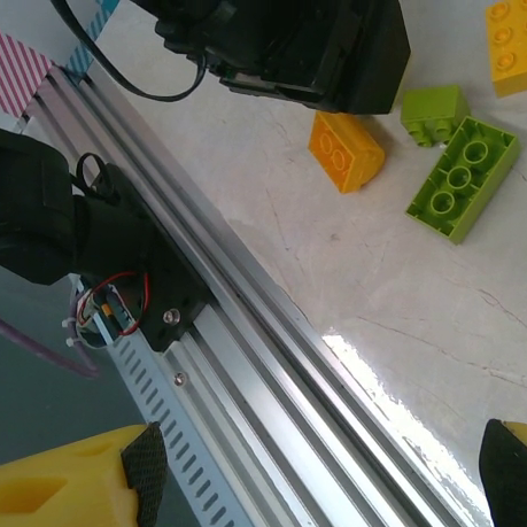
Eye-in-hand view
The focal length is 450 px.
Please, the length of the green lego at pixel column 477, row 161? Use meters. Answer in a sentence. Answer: The length of the green lego at pixel column 477, row 161 is about 0.062 m.
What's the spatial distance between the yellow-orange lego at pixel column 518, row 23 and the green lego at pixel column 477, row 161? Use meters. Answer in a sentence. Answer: The yellow-orange lego at pixel column 518, row 23 and the green lego at pixel column 477, row 161 are 0.082 m apart.
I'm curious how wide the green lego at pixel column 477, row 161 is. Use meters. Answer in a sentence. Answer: The real width of the green lego at pixel column 477, row 161 is roughly 0.035 m.
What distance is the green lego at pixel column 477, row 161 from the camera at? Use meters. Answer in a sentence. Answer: The camera sees the green lego at pixel column 477, row 161 at a depth of 0.242 m.
